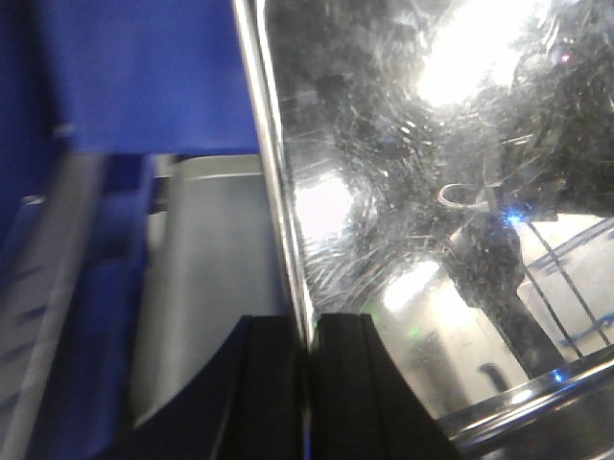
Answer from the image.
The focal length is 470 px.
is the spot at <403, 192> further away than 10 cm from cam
yes

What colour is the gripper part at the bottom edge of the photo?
Black

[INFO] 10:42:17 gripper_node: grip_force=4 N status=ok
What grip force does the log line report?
The log line reports a grip force of 4 N.

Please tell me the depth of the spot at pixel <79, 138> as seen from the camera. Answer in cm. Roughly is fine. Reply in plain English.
Around 32 cm.

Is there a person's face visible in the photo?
No, there is no face visible in the photo.

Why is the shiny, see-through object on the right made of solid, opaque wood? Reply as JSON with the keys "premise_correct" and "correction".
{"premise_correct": false, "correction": "The shiny object on the right is not opaque wood; it looks like clear, glossy plastic."}

